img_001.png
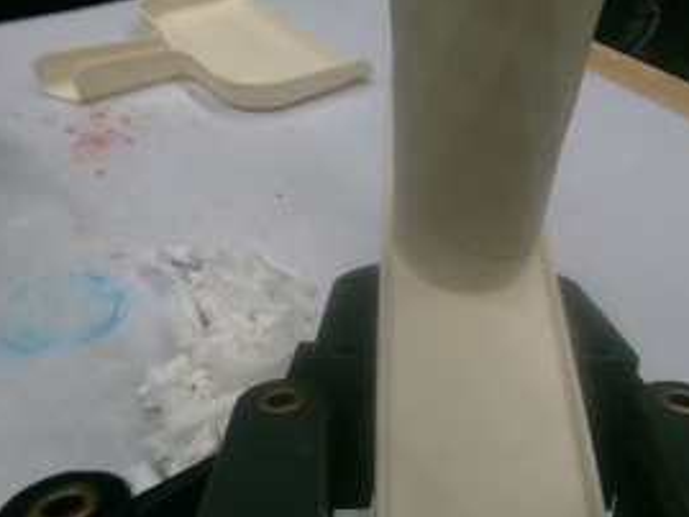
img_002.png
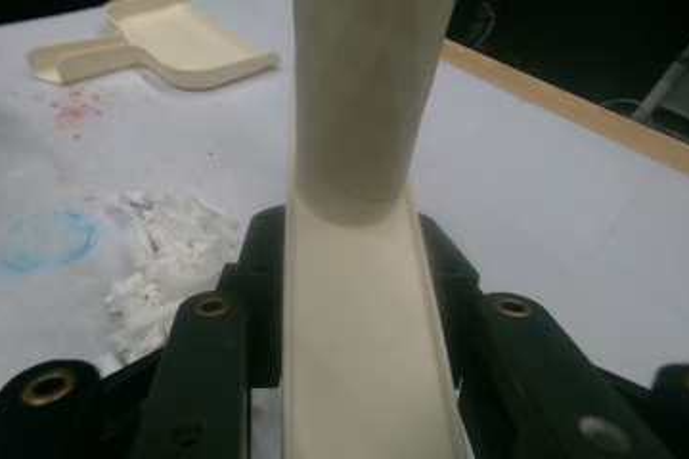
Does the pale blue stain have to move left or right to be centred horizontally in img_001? Right
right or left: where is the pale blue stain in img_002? Left
